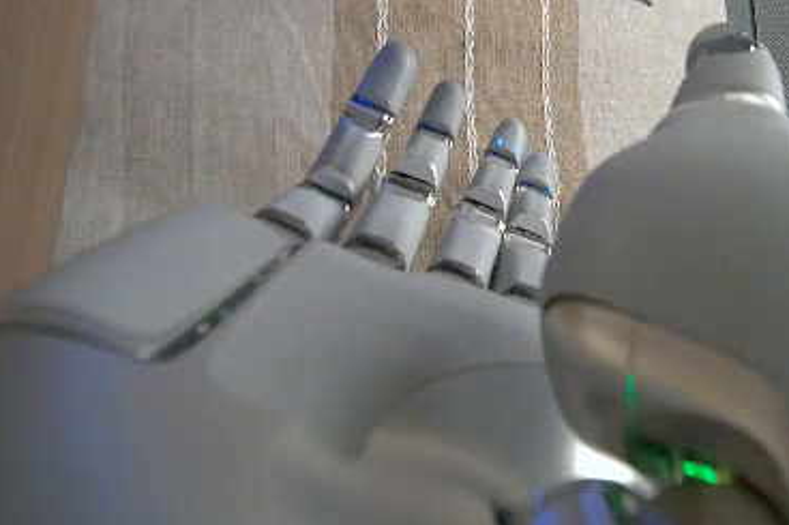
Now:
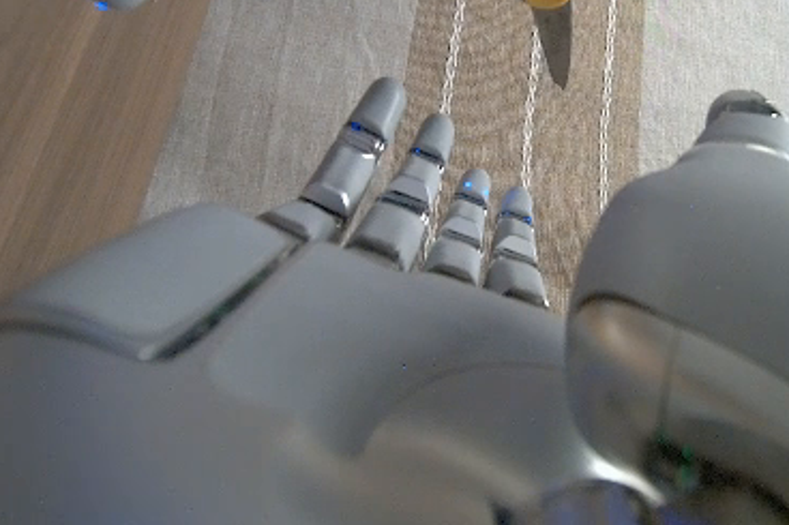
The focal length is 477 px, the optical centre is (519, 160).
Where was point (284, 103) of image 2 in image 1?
[203, 89]
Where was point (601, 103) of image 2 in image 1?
[541, 53]
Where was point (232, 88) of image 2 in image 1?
[142, 79]
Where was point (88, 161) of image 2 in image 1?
out of view
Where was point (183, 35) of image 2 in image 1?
[72, 26]
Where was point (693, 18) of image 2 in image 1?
out of view
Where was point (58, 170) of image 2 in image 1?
out of view
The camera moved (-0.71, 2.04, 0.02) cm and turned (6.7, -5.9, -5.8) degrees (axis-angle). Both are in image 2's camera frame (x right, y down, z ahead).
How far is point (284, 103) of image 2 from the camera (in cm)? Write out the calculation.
Match in image 1: (203, 89)
Lens distortion: small
With the camera's turn undone = (203, 89) rotated by (-6.7, 5.9, 5.8) degrees = (278, 121)
Disparity in y = 121 - 103 = 18 px
Pixels from centre = 121 - 160 = -39 px
Depth = (focal length × move down - pixels from centre × move ahead) / disparity = (477 × 2.04 - (-39) × 0.02) / 18 = (973.08 - (-0.78)) / 18 = 973.86 / 18 = 54.1 cm
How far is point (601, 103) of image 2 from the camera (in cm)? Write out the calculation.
Match in image 1: (541, 53)
Lens distortion: small, but non-square pixels can throw off triangulation
Estimated depth ≈ 64.8 cm
